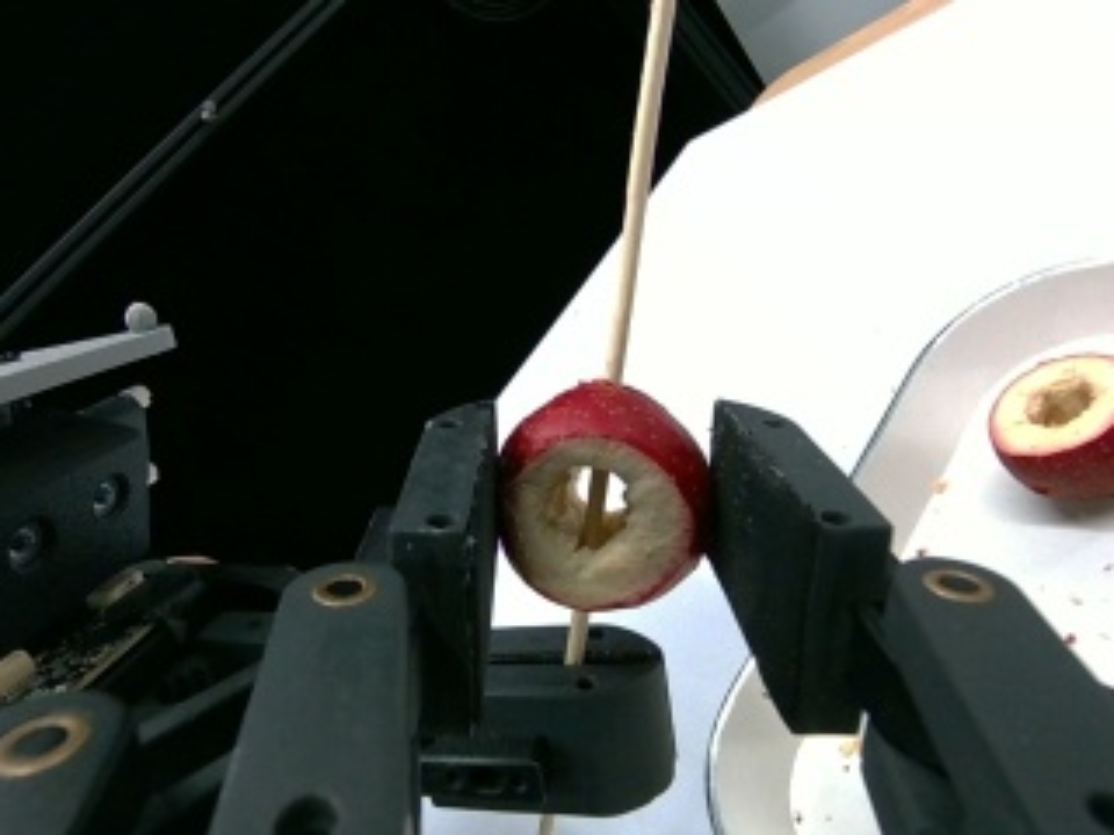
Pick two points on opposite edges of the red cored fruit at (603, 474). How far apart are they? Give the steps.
Actual size ≈ 2.9 cm
Endpoints: (603, 380), (603, 610)
Size in the image = 610 - 380 = 230 px
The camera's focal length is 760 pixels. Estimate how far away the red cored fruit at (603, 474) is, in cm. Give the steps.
Distance from the camera = focal length · actual size / size in the image = 760 · 2.9 / 230 = 9.6 cm
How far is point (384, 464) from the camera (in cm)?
127.7
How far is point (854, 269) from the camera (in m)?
0.280
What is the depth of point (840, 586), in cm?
6.9
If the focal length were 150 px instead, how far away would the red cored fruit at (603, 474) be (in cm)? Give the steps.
Distance from the camera = focal length · actual size / size in the image = 150 · 2.9 / 230 = 1.9 cm
